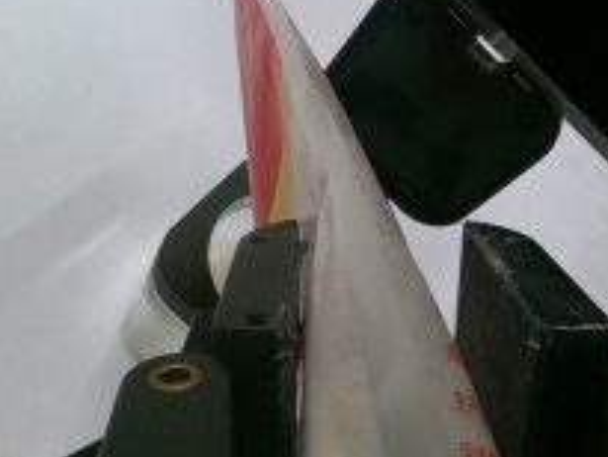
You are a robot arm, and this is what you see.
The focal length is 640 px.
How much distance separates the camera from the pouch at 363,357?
about 83 mm
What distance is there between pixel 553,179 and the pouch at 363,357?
about 374 mm
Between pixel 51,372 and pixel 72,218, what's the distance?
about 70 mm
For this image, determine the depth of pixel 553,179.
about 420 mm
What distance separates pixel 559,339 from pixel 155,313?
about 185 mm
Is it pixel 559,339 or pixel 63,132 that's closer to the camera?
pixel 559,339
